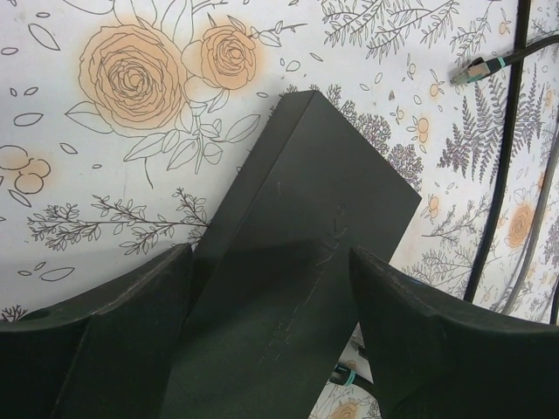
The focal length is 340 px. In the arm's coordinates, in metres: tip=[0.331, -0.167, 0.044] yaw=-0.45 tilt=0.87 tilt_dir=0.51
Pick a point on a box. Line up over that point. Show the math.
Box: pixel (297, 253)
Going straight down, the gripper lands at: (269, 254)
Gap right in the picture: about 0.013 m
Gap up in the picture: about -0.001 m
Picture right, in the arm's axes = (cos(yaw), sin(yaw)) = (cos(-0.45), sin(-0.45)) = (0.900, -0.435)
Picture up, in the arm's axes = (-sin(yaw), cos(yaw)) = (0.435, 0.900)
Move = gap right * picture right + gap up * picture up = 0.013 * (0.900, -0.435) + (-0.001) * (0.435, 0.900) = (0.011, -0.007) m
Target = tip + move = (0.331, -0.167) + (0.011, -0.007) = (0.342, -0.174) m
Distance to move = sqrt(0.011^2 + (-0.007)^2) = 0.013 m
Lined up before the move (within 0.02 m)? 0.013 < 0.02, so yes
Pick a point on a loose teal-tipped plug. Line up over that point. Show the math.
Loose teal-tipped plug: pixel (472, 70)
Going straight down, the gripper lands at: (269, 254)
Gap right in the picture: about 0.162 m
Gap up in the picture: about 0.095 m
Picture right, in the arm's axes = (cos(yaw), sin(yaw)) = (cos(-0.45), sin(-0.45)) = (0.900, -0.435)
Picture up, in the arm's axes = (-sin(yaw), cos(yaw)) = (0.435, 0.900)
Move = gap right * picture right + gap up * picture up = 0.162 * (0.900, -0.435) + 0.095 * (0.435, 0.900) = (0.187, 0.015) m
Target = tip + move = (0.331, -0.167) + (0.187, 0.015) = (0.518, -0.152) m
Distance to move = sqrt(0.187^2 + 0.015^2) = 0.188 m
Lined up before the move (within 0.02 m)? 0.188 >= 0.02, so no
